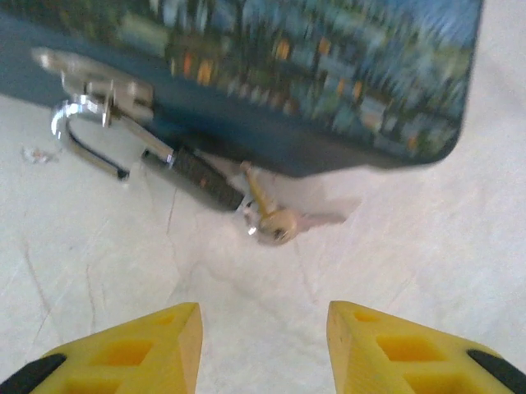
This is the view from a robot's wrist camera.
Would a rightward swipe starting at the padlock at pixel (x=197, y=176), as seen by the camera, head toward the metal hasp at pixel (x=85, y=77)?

no

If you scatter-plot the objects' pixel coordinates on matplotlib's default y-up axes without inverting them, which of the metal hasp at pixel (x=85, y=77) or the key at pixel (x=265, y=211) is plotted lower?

the metal hasp

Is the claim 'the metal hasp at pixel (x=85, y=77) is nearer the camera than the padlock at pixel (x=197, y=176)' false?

no

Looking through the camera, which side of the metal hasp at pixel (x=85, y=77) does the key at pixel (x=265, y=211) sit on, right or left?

right

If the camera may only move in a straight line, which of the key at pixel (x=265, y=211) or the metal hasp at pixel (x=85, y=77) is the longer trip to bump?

the key

